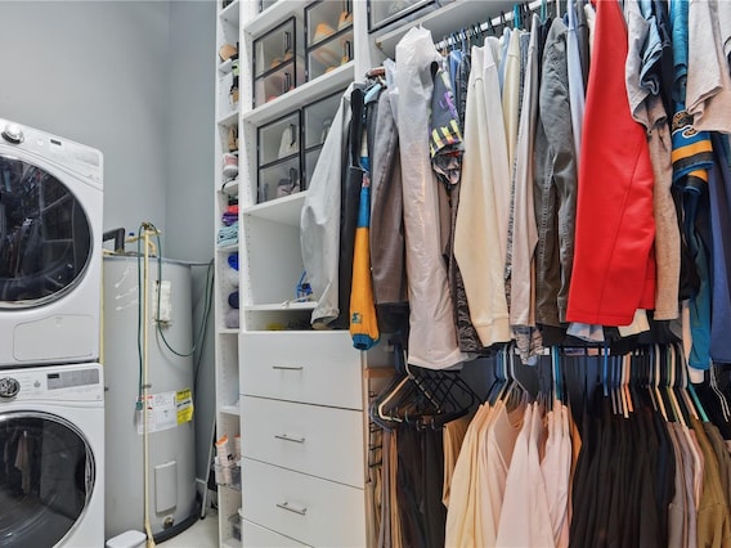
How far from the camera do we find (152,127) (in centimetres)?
241

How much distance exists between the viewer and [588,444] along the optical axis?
0.84 m

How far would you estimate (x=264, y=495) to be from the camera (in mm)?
1371

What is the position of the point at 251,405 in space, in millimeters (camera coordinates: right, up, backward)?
(-405, -470, -1433)

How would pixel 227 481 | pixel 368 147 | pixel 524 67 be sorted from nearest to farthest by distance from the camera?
pixel 524 67 < pixel 368 147 < pixel 227 481

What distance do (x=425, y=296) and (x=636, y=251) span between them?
412mm

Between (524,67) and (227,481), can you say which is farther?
(227,481)

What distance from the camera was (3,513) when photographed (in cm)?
127

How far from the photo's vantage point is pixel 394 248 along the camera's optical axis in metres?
0.95

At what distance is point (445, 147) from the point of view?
2.94ft

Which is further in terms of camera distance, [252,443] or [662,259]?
[252,443]

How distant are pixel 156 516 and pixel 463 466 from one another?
153cm

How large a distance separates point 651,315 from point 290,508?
116 cm

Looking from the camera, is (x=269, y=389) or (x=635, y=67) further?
(x=269, y=389)

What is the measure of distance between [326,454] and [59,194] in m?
1.30

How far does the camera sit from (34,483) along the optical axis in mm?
1333

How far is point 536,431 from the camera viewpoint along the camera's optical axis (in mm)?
902

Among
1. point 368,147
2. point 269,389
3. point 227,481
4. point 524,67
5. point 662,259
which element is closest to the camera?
point 662,259

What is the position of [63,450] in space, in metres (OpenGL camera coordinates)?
(-1.04, -0.61, -1.40)

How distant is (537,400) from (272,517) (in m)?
0.96

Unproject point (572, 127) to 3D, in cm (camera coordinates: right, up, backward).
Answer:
(41, 29, -78)

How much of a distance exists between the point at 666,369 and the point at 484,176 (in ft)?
2.02

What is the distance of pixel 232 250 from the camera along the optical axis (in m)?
1.77
